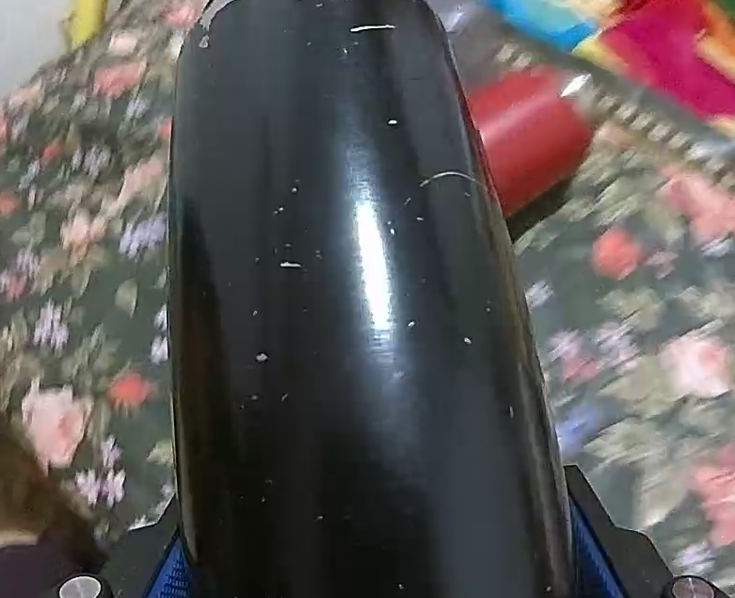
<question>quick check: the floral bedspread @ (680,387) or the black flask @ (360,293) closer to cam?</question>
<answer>Between the floral bedspread @ (680,387) and the black flask @ (360,293), the one that comes first in depth is the black flask.</answer>
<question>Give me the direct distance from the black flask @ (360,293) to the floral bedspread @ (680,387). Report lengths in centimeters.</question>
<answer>Between the black flask @ (360,293) and the floral bedspread @ (680,387), the distance is 21.3cm.</answer>
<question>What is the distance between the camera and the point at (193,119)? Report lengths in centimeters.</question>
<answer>The distance between the lens and the point at (193,119) is 9.9cm.</answer>
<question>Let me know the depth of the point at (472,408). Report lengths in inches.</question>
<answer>The z-distance from the camera to the point at (472,408) is 3.0in.</answer>
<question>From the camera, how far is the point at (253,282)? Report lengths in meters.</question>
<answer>From the viewpoint of this photo, the point at (253,282) is 0.082m away.</answer>
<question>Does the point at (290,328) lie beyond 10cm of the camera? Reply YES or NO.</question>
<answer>NO</answer>
